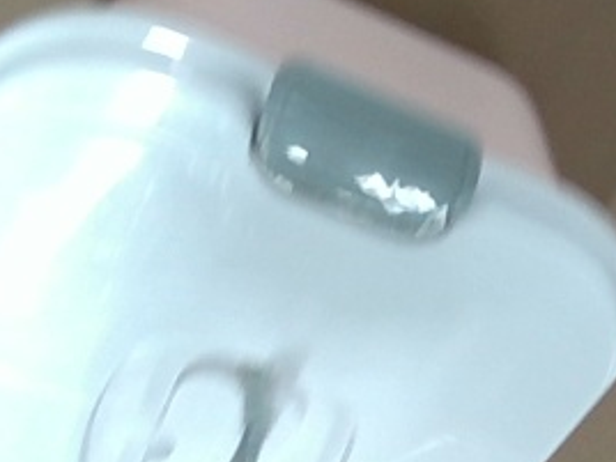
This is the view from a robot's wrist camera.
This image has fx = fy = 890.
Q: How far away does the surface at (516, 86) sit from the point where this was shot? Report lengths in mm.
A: 403
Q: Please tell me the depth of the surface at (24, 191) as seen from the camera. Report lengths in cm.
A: 28.2
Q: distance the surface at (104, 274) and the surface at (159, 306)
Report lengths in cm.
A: 2.1
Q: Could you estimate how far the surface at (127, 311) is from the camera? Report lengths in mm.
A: 309
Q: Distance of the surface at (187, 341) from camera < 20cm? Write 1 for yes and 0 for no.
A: 0
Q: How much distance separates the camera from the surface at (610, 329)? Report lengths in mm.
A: 286
